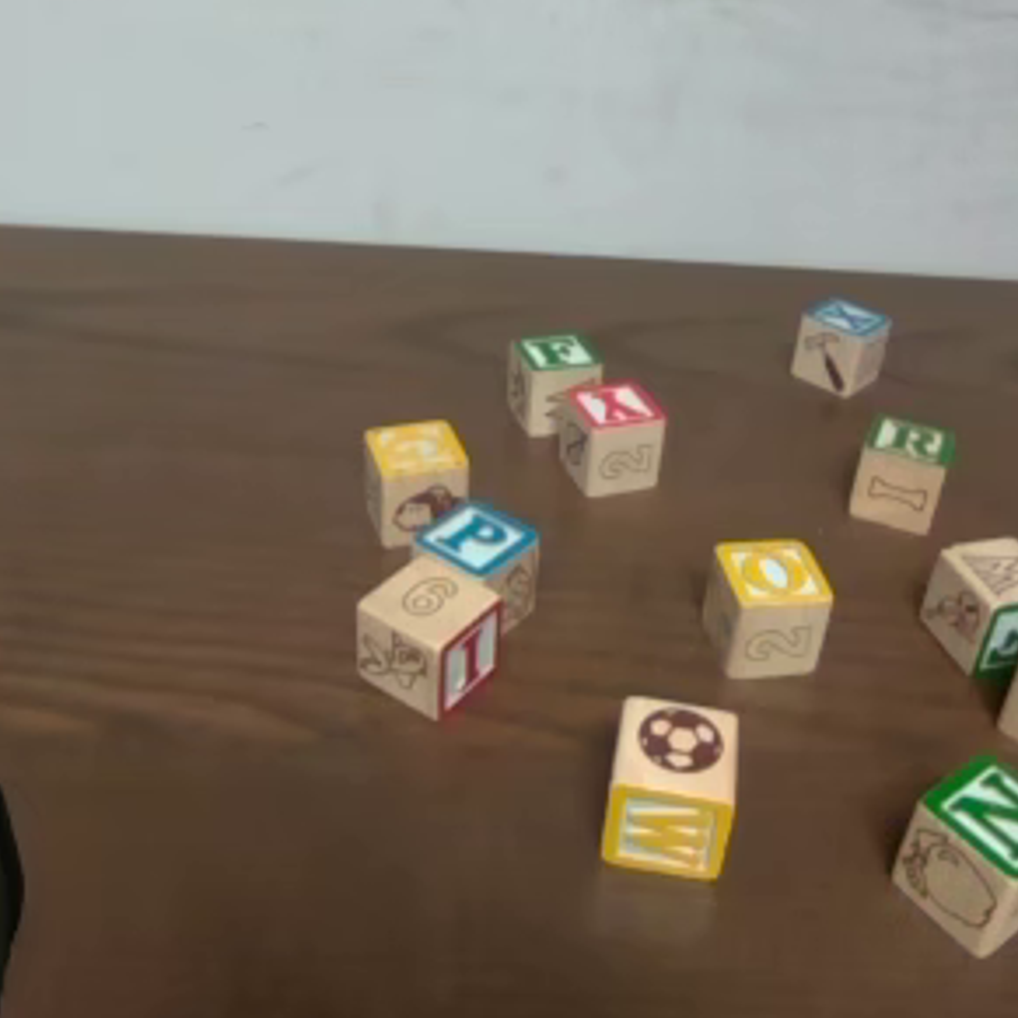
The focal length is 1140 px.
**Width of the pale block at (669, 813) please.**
Approx. 0.028 m.

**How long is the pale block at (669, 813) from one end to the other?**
Approx. 0.041 m.

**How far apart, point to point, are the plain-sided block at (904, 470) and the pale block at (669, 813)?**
Approx. 0.186 m.

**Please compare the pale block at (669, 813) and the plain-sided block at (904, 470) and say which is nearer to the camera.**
The pale block.

